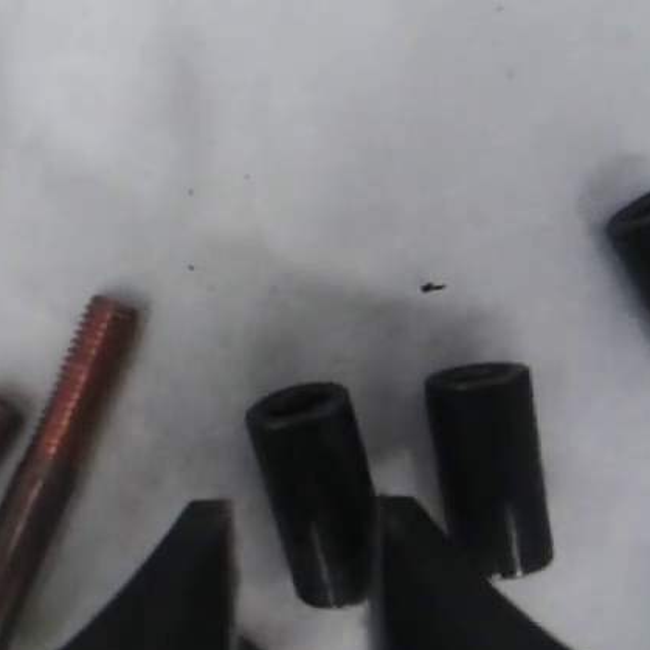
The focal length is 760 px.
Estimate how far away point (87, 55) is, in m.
0.130
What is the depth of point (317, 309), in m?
0.141
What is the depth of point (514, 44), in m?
0.143
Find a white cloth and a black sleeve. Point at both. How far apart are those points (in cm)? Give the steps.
White cloth: at (264, 140), depth ~ 13.7 cm
Black sleeve: at (312, 467), depth ~ 12.4 cm
Offset across the image ~ 5.7 cm
Depth offset = 13.7 - 12.4 = 1.3 cm
Straight-line distance = sqrt(offset across the image**2 + depth offset**2) = sqrt(5.7**2 + 1.3**2) = 5.8 cm
